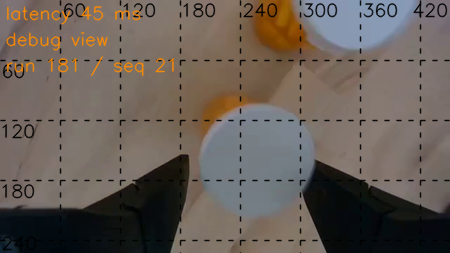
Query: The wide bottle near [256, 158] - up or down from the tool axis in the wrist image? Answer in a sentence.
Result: Seen from the hand camera, aiming at the wide bottle near [256, 158] calls for a shift up.
